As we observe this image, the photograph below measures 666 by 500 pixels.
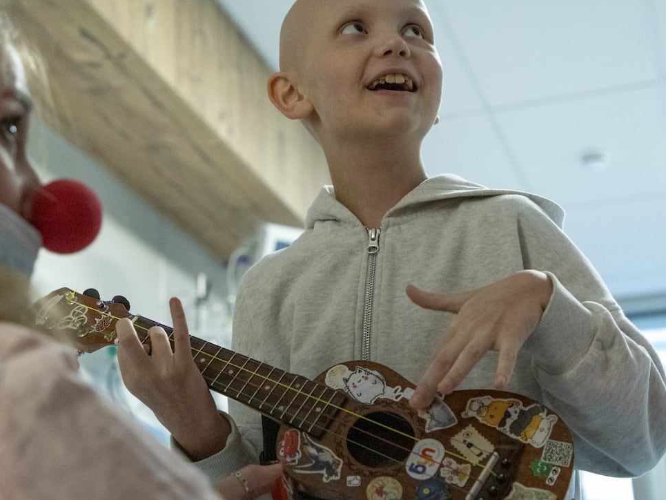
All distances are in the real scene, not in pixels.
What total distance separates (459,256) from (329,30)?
1.22ft

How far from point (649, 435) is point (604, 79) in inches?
105

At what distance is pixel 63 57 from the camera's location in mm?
2524

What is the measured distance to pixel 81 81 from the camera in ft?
8.67

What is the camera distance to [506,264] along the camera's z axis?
1.16 m

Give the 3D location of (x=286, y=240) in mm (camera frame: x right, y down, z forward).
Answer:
(-147, -29, 3369)

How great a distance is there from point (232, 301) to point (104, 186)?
60 cm

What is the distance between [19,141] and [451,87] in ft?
9.65

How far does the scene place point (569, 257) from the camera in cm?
118

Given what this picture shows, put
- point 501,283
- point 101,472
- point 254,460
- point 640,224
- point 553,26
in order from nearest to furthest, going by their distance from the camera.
point 101,472, point 501,283, point 254,460, point 553,26, point 640,224

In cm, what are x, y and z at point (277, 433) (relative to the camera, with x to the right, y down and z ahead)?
(-6, 20, 114)

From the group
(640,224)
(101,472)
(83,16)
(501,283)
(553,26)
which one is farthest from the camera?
(640,224)

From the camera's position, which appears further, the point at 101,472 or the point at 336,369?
the point at 336,369

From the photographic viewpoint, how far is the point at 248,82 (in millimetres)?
3383

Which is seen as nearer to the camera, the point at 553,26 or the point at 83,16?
the point at 83,16

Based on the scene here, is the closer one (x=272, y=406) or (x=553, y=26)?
(x=272, y=406)

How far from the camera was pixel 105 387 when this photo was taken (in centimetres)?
279

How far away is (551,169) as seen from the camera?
4232 mm

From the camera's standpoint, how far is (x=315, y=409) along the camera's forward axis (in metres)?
1.09

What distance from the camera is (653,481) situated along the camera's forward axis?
4750 mm

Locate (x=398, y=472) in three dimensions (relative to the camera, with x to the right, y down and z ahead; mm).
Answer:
(64, 217, 1038)

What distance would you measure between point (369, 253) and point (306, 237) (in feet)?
0.42

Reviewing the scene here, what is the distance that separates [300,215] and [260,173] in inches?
16.6
